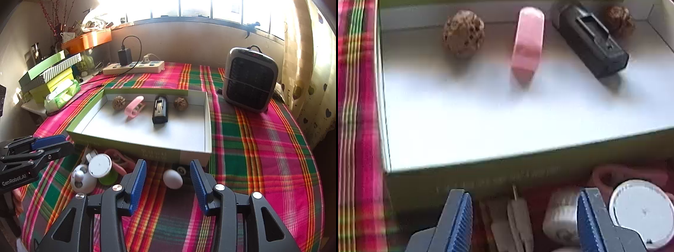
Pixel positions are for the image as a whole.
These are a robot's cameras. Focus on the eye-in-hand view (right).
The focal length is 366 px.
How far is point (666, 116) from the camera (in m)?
0.242
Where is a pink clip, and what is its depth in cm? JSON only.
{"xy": [526, 44], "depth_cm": 23.2}
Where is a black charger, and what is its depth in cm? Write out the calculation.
Location: (591, 44)
Edges: (574, 51), (605, 25)
Apparent span = sqrt((605 - 574)**2 + (51 - 25)**2) = 40 px
True span ~ 3.0 cm
Depth = focal length * true span / apparent span = 366 * 3.0 / 40 = 27.4 cm
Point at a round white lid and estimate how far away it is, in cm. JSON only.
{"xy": [642, 211], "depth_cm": 15.2}
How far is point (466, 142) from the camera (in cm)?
19.8
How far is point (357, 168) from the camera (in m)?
0.175
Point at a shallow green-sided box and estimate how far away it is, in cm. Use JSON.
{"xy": [552, 160], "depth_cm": 16.5}
